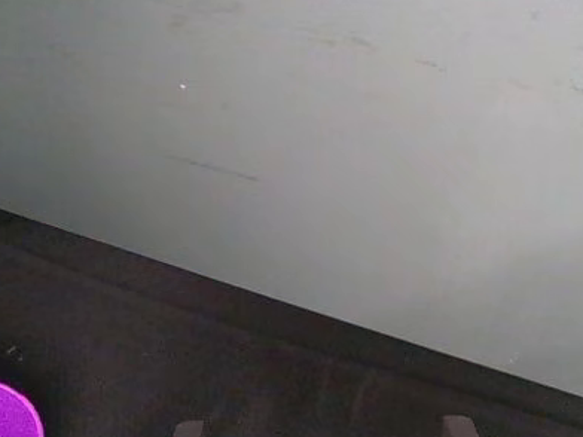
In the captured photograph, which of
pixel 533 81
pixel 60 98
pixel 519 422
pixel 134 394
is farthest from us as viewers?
pixel 60 98

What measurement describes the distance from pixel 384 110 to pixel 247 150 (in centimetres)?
16.9

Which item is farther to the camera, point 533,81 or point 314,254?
point 314,254

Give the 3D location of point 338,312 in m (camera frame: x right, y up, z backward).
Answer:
(0.060, -0.122, -0.760)

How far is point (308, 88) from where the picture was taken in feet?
2.146

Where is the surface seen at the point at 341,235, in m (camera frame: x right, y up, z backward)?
(0.060, -0.021, -0.715)

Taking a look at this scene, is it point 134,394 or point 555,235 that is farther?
point 555,235

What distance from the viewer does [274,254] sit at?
29.50 inches

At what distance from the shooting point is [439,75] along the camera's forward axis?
24.15 inches

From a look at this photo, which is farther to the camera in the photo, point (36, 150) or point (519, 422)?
point (36, 150)

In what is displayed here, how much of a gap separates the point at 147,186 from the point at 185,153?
0.075 m

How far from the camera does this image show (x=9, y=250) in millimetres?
397

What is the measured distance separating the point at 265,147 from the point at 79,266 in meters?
0.339

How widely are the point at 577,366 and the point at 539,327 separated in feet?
0.231

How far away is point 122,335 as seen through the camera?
350 millimetres

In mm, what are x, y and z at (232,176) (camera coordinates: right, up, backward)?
(-72, 52, -721)

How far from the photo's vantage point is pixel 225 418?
0.310 metres

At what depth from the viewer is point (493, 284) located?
0.691 m

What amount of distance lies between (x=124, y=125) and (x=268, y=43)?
0.713ft

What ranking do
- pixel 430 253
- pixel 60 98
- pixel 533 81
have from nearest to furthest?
pixel 533 81 < pixel 430 253 < pixel 60 98

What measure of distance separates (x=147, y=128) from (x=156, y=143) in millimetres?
21

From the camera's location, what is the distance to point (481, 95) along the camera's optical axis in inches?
24.04

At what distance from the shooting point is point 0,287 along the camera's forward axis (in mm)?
364
